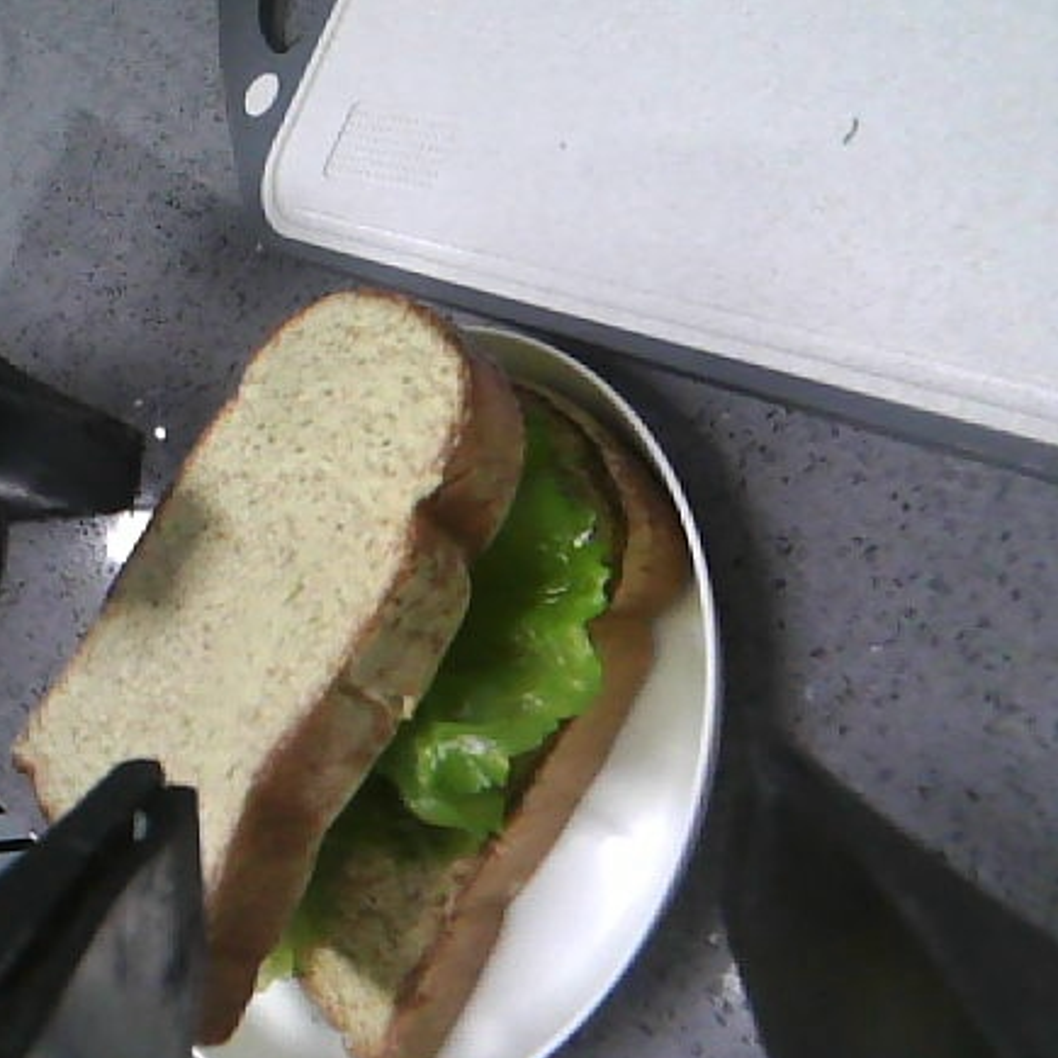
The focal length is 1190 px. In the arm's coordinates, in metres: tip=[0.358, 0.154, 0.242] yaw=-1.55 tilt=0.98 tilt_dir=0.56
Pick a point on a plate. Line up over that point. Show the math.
Plate: at (580, 918)
Spot straight below the gripper: (918, 936)
Gap right in the picture ~ -0.064 m
Gap up in the picture ~ 0.007 m
Picture right, in the arm's axes = (cos(yaw), sin(yaw)) = (cos(-1.55), sin(-1.55)) = (0.021, -1.000)
Picture up, in the arm's axes = (-sin(yaw), cos(yaw)) = (1.000, 0.021)
Move = gap right * picture right + gap up * picture up = -0.064 * (0.021, -1.000) + 0.007 * (1.000, 0.021) = (0.006, 0.064) m
New position = tip + move = (0.358, 0.154) + (0.006, 0.064) = (0.364, 0.218) m
Distance to move = sqrt(0.006**2 + 0.064**2) = 0.064 m
Lined up already (within 0.02 m)? 0.064 >= 0.02, so no
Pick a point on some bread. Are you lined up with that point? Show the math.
Bread: at (283, 611)
Spot straight below the gripper: (918, 936)
Gap right in the picture ~ -0.087 m
Gap up in the picture ~ 0.061 m
Picture right, in the arm's axes = (cos(yaw), sin(yaw)) = (cos(-1.55), sin(-1.55)) = (0.021, -1.000)
Picture up, in the arm's axes = (-sin(yaw), cos(yaw)) = (1.000, 0.021)
Move = gap right * picture right + gap up * picture up = -0.087 * (0.021, -1.000) + 0.061 * (1.000, 0.021) = (0.059, 0.088) m
New position = tip + move = (0.358, 0.154) + (0.059, 0.088) = (0.417, 0.242) m
Distance to move = sqrt(0.059**2 + 0.088**2) = 0.106 m
Lined up (within 0.02 m)? 0.106 >= 0.02, so no
